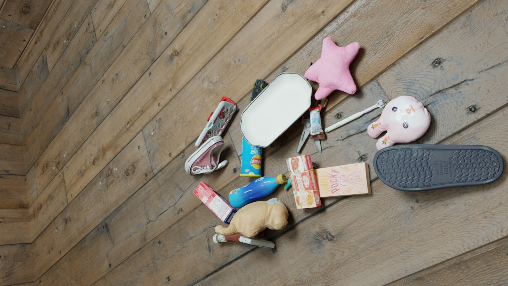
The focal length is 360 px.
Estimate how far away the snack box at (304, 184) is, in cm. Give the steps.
Opposite edges: (298, 156), (310, 207)
True size across the view ≈ 15.5 cm
Size in pixels = √((310 - 298)² + (207 - 156)²) = 52 px
Distance = focal length × true size / size in pixels = 360 × 15.5 / 52 = 107.3 cm
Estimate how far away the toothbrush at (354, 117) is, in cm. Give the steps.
Opposite edges: (325, 132), (384, 102)
True size across the view ≈ 18.8 cm
Size in pixels = √((384 - 325)² + (132 - 102)²) = 66 px
Distance = focal length × true size / size in pixels = 360 × 18.8 / 66 = 102.5 cm
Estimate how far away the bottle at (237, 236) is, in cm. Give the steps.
Opposite edges: (213, 238), (265, 235)
True size across the view ≈ 17.5 cm
Size in pixels = √((265 - 213)² + (238 - 235)²) = 52 px
Distance = focal length × true size / size in pixels = 360 × 17.5 / 52 = 121.2 cm
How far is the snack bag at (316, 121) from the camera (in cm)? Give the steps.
Opposite edges: (314, 106), (319, 139)
True size across the view ≈ 9.7 cm
Size in pixels = √((319 - 314)² + (139 - 106)²) = 33 px
Distance = focal length × true size / size in pixels = 360 × 9.7 / 33 = 105.8 cm
